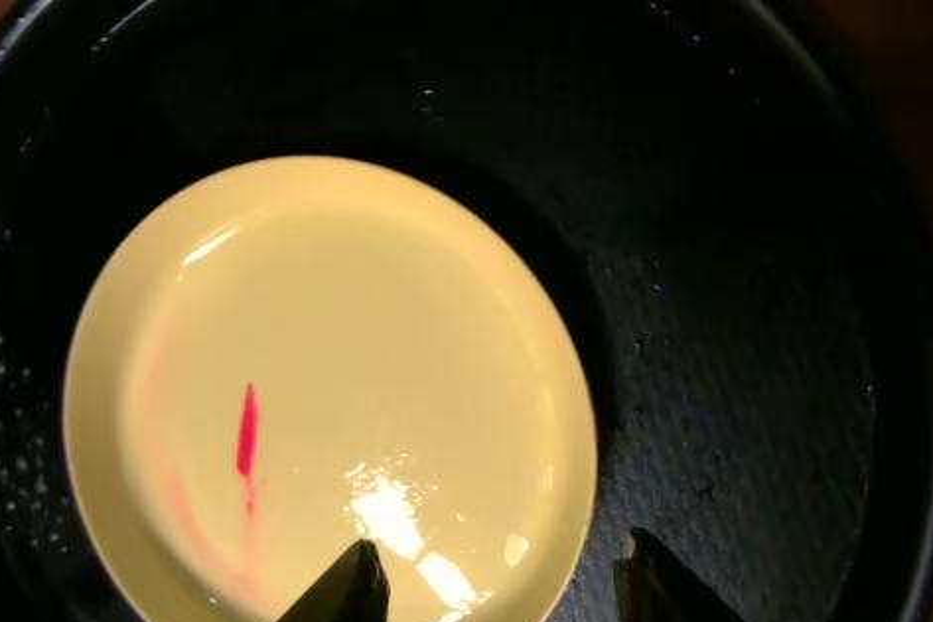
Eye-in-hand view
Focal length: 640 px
Operator: With the yellow plate near (326, 388) as the goal, is the required motion of the round tray near (645, 131) to the left or to the right in the image?
Robot: left
Operator: To reach the yellow plate near (326, 388) in this image, which way should the round tray near (645, 131) go vertically?
Robot: down
Operator: If the gripper moves 22 cm straight forward, do its fingertips overshoot the position level with the round tray near (645, 131)? Write 1 for yes and 0 for no.
Robot: 1
